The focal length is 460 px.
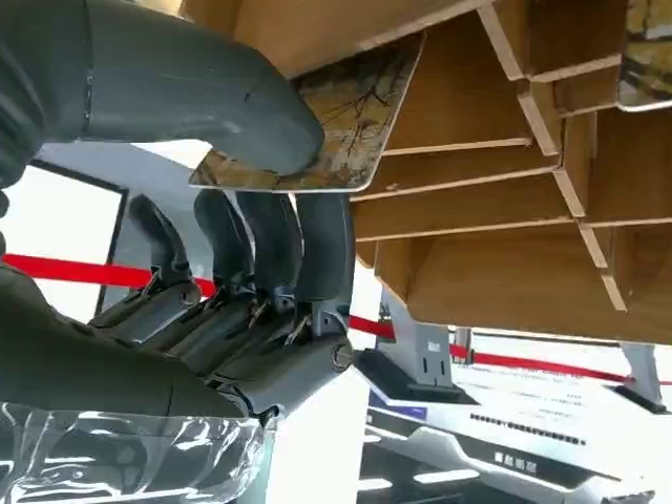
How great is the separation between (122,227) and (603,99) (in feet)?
10.18

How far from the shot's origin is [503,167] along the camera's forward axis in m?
0.14

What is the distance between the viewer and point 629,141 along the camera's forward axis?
0.14 m

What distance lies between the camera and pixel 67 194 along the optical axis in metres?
2.71

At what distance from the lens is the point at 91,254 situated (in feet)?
9.12

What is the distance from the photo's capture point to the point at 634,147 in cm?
14.2

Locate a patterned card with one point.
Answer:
(341, 117)

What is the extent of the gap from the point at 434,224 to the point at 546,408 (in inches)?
251.07

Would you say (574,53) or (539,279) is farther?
(539,279)

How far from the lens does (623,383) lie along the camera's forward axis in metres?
2.81

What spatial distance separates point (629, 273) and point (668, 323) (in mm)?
21

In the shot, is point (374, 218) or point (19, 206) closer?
point (374, 218)

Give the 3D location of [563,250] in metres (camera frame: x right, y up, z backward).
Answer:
(0.097, 0.001, -0.198)

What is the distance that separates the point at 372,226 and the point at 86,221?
3018 millimetres

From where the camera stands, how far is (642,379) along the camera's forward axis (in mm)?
2774

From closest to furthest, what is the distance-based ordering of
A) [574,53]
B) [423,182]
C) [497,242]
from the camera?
1. [574,53]
2. [423,182]
3. [497,242]

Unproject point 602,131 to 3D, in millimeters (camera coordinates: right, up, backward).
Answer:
(86, 39, -150)

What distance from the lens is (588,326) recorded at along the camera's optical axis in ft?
0.60
